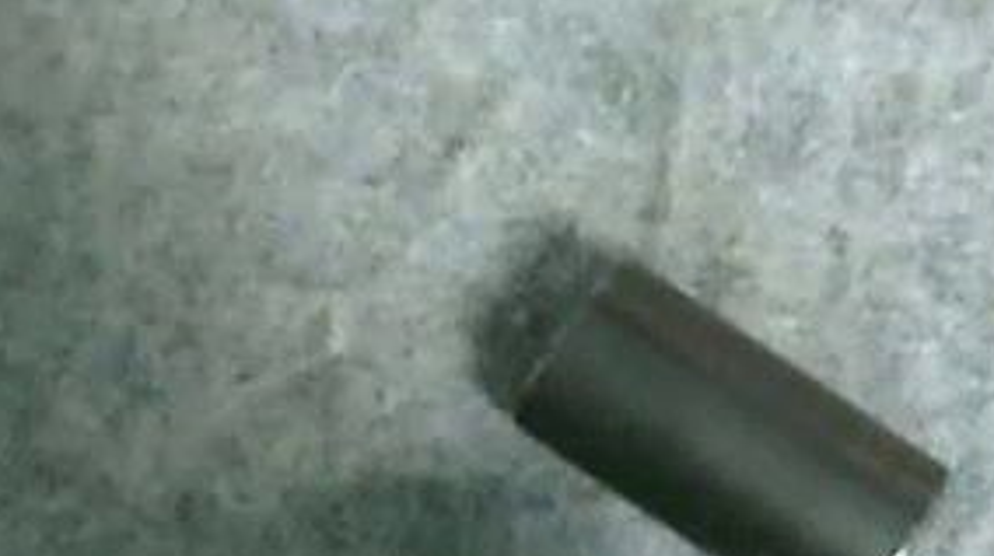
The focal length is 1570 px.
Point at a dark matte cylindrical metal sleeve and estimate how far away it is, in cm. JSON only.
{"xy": [670, 403], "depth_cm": 12.6}
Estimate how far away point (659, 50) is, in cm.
14.9
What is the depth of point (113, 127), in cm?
14.3
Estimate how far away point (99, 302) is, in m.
0.139
